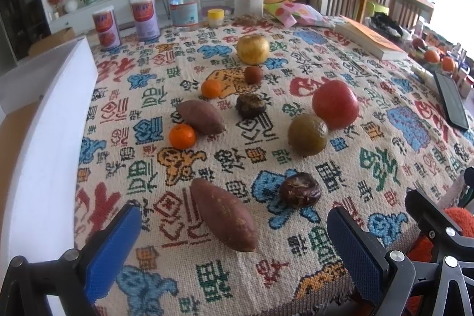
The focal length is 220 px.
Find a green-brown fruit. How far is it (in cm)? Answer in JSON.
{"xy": [307, 135], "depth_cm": 24.1}
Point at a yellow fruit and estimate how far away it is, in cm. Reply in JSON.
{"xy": [253, 49], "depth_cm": 38.7}
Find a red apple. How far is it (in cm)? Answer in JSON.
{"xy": [334, 103], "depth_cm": 26.0}
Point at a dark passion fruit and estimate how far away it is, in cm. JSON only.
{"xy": [298, 190], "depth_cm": 20.7}
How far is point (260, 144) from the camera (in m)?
0.282
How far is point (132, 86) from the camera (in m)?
0.384
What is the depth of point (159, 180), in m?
0.248
